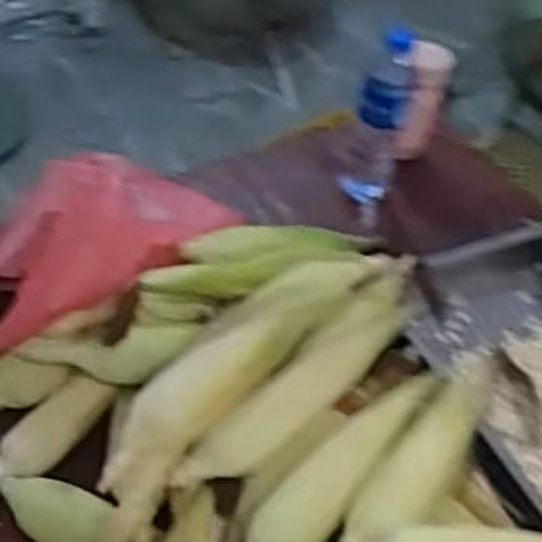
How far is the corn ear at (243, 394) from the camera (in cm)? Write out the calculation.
Endpoints: (110, 491), (405, 257)
Physical size ~ 34.9 cm
Apparent size = sqrt((405 - 110)**2 + (491 - 257)**2) = 377 px
Focal length ~ 880 px
Depth = focal length * physical size / apparent size = 880 * 34.9 / 377 = 81.5 cm
